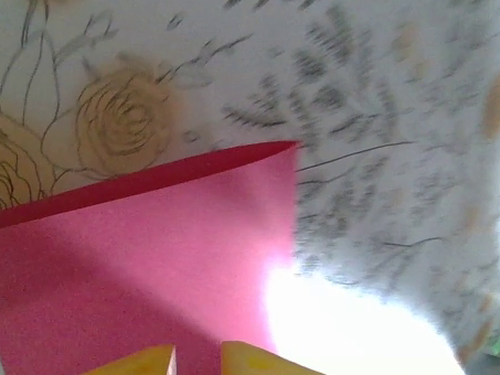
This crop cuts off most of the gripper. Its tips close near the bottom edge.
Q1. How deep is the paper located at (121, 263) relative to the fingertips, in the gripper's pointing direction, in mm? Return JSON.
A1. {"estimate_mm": 28}

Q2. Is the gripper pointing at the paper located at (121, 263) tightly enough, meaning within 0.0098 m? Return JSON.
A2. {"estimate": false}

